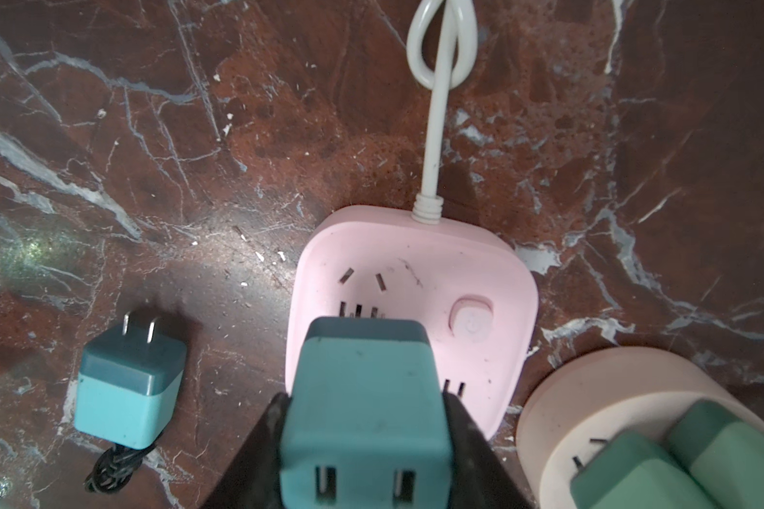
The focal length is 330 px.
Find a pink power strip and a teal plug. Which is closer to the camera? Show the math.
Pink power strip: at (380, 265), depth ~ 12.7 cm
Teal plug: at (131, 370), depth ~ 15.5 cm
Comparison: 12.7 < 15.5
Closer: pink power strip
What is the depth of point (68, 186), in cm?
16.2
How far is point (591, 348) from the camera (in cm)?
16.3
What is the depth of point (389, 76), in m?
0.138
